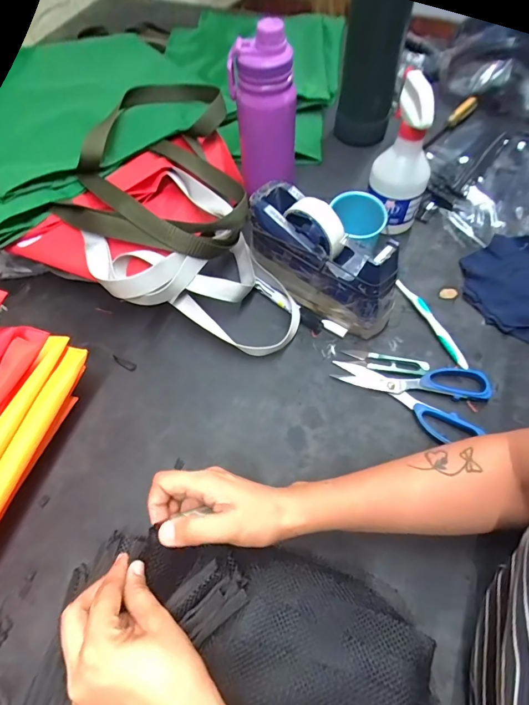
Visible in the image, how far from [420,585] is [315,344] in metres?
0.276

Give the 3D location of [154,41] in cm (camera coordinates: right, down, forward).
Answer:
(-27.5, -78.1, 97.4)

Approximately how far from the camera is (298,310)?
0.503 meters

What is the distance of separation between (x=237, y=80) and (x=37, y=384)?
1.412 feet

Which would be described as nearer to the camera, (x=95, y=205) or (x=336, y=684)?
(x=336, y=684)

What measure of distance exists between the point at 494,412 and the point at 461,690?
262 millimetres

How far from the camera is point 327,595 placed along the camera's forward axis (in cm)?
33.7

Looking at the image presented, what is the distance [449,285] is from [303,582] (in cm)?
41.2

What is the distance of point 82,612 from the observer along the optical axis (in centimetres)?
27.1

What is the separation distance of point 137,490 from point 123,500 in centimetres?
1.6

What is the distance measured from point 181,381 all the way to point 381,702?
0.347 m

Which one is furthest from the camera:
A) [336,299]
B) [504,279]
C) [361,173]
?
[361,173]

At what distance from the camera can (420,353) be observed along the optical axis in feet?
1.572

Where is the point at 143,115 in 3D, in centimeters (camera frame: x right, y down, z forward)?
(-18.1, -35.6, 58.3)

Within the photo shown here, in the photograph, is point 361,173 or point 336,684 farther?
point 361,173

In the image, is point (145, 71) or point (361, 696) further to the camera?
point (145, 71)

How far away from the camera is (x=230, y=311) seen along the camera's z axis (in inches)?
20.51

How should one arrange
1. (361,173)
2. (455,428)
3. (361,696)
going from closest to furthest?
(361,696) < (455,428) < (361,173)

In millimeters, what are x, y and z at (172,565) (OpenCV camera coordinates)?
(-76, 177, 322)

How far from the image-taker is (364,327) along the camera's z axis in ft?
1.569

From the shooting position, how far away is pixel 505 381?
45.6cm

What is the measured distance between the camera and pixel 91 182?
1.647 ft

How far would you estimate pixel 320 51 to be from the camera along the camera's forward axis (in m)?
0.828
